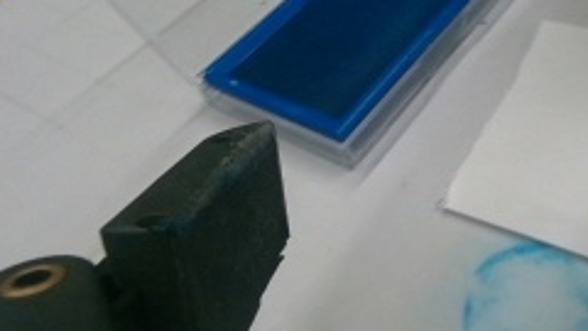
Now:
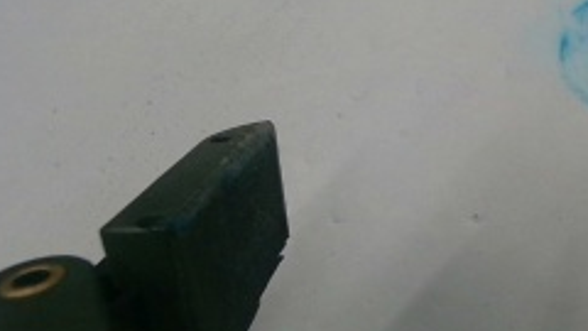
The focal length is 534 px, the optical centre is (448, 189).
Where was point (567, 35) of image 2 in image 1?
[470, 299]
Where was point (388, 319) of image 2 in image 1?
out of view
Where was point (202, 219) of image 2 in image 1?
on the gripper
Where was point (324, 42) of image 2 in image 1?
hidden
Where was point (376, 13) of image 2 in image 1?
[293, 275]
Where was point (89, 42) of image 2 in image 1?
hidden
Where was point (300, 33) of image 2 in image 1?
hidden
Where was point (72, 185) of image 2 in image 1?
out of view
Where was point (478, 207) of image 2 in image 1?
out of view
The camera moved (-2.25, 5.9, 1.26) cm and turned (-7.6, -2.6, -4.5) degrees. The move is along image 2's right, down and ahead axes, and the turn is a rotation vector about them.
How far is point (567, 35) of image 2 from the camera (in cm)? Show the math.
Match in image 1: (470, 299)
Lens distortion: small
Without the rotation = (470, 299) rotated by (7.6, 2.6, 4.5) degrees = (488, 229)
Parallax in y = 229 - 35 = 194 px
Pixels from centre = 229 - 189 = 40 px
Depth = (focal length × move down - pixels from centre × move ahead) / parallax = (534 × 5.9 - 40 × 1.26) / 194 = (3150.6 - 50.4) / 194 = 3100.2 / 194 = 16.0 cm
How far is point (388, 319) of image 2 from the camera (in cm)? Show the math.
Match in image 1: out of view, so can't triangulate
Depth by eye ≈ 12.3 cm
